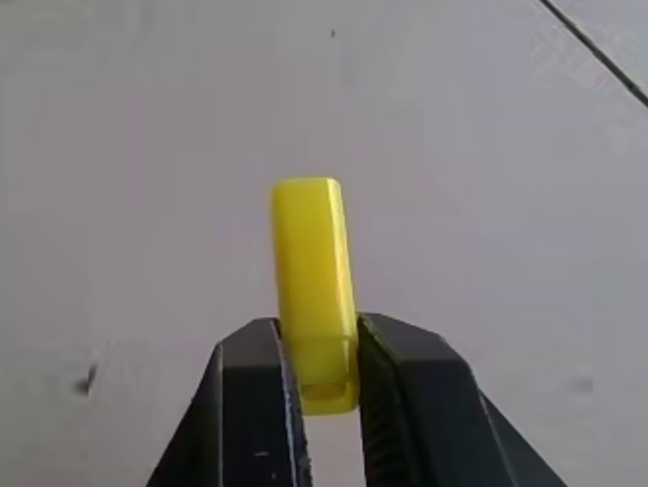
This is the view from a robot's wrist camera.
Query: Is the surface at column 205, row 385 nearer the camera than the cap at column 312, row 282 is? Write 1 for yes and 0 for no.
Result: 1
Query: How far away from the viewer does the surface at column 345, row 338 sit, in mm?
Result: About 94 millimetres.
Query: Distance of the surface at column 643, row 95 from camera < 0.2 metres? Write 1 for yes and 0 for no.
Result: 0
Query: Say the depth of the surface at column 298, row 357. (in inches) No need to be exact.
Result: About 4 inches.
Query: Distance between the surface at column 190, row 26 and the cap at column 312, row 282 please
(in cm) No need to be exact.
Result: About 14 centimetres.
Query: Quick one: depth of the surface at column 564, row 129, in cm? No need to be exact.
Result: About 22 centimetres.
